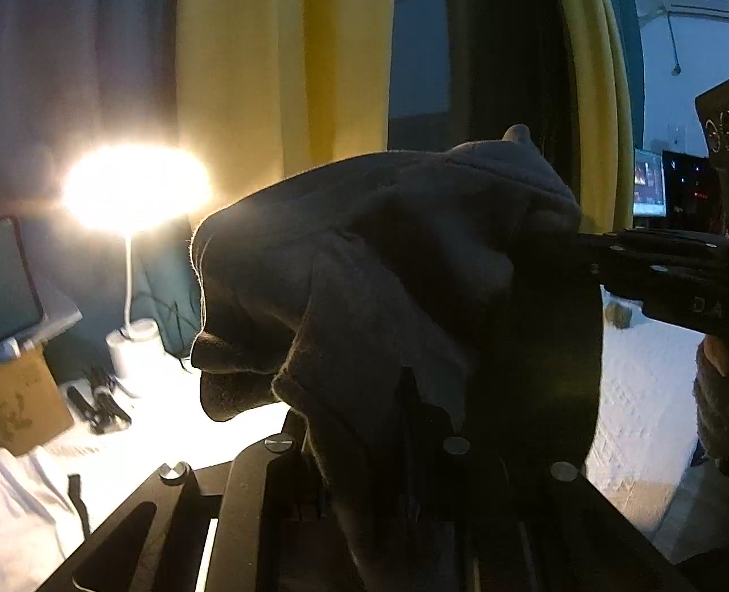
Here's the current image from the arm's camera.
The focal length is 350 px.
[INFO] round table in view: no
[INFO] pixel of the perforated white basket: not found
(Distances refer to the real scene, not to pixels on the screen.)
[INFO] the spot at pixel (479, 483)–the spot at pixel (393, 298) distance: 2in
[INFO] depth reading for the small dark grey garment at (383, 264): 4in
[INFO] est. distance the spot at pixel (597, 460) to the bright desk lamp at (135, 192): 22in
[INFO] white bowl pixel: not visible
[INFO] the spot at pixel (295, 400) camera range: 3in
